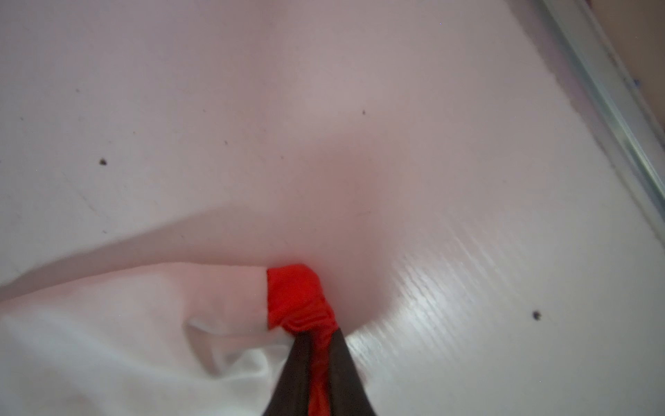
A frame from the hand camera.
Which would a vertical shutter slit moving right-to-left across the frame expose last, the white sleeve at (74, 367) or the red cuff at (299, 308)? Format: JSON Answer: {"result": "the white sleeve"}
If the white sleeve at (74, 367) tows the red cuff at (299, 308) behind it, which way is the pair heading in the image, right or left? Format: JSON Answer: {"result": "left"}
